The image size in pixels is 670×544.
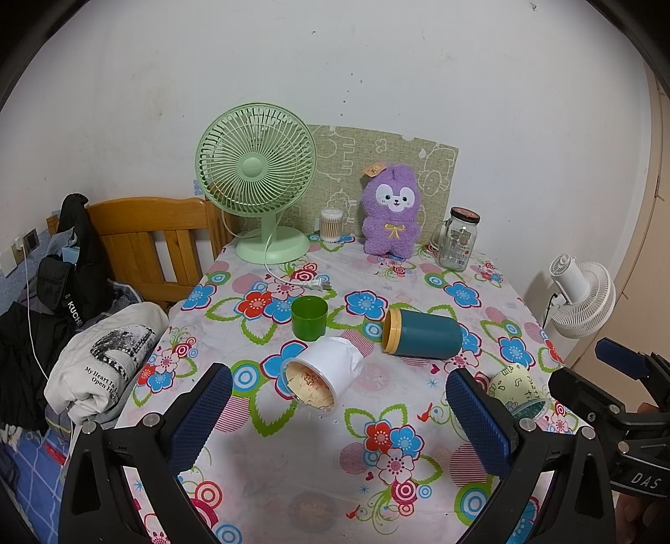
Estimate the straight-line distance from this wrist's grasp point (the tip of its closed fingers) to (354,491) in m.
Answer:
0.18

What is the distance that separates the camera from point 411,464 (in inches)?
8.83

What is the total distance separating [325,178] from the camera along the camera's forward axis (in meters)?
0.59

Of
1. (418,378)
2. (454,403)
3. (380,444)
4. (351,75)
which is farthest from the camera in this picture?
(351,75)

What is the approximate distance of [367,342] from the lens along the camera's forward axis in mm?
371

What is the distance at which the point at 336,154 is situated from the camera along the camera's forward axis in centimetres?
55.7

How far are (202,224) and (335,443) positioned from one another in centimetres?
61.5

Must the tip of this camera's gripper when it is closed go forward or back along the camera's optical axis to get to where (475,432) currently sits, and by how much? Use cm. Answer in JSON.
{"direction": "back", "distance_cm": 5.4}

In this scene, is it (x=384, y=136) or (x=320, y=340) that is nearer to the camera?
(x=320, y=340)

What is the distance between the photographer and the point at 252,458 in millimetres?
218

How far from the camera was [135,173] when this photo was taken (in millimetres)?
527

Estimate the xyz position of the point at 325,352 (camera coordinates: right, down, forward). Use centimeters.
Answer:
(-1.2, 6.4, 26.5)

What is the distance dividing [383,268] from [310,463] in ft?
1.37

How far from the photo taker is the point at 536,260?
27.88 inches

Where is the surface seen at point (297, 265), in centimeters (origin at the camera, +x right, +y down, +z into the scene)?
(-8.4, -5.6, 53.5)

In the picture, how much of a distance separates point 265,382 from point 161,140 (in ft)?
2.23

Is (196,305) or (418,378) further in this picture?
(196,305)

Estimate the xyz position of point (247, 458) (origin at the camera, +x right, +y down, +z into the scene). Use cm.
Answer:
(-9.4, 17.4, 21.7)

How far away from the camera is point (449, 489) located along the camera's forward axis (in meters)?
0.20

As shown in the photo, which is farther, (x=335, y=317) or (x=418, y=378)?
(x=335, y=317)

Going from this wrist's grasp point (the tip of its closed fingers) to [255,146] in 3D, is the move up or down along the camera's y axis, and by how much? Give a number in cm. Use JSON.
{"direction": "up", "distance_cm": 27.2}

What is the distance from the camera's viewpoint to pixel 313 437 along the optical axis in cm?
24.8

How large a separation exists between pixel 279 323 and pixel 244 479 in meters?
0.24

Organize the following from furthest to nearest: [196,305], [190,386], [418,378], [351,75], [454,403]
[351,75], [196,305], [418,378], [190,386], [454,403]

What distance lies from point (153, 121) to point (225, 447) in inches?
30.51

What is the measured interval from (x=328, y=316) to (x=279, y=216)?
0.27 metres

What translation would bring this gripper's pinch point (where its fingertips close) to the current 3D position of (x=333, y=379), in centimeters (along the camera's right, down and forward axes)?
(-0.4, 5.2, 11.4)
